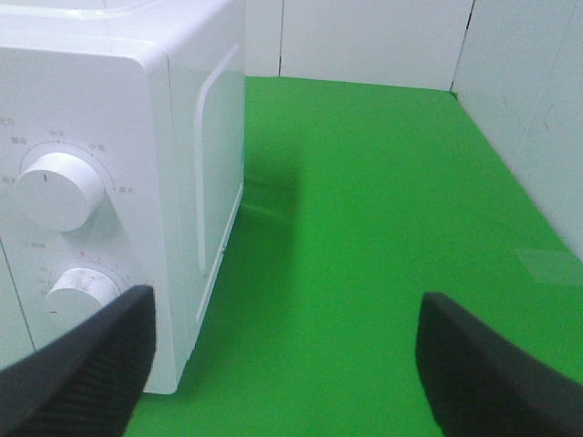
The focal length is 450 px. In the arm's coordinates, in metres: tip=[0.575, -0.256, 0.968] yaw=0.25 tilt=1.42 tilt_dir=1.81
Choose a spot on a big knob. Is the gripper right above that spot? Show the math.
Big knob: at (59, 190)
Spot straight below the gripper: below the picture
Gap right in the picture ≈ -0.108 m
Gap up in the picture ≈ 0.107 m
Picture right, in the arm's axes = (cos(yaw), sin(yaw)) = (cos(0.25), sin(0.25)) = (0.969, 0.247)
Picture up, in the arm's axes = (-sin(yaw), cos(yaw)) = (-0.247, 0.969)
Move = gap right × picture right + gap up × picture up = -0.108 × (0.969, 0.247) + 0.107 × (-0.247, 0.969) = (-0.131, 0.077) m
Target = tip + move = (0.575, -0.256) + (-0.131, 0.077) = (0.444, -0.179) m
Distance to move = √((-0.131)² + 0.077²) = 0.152 m
Lined up (within 0.02 m)? 0.152 ≥ 0.02, so no
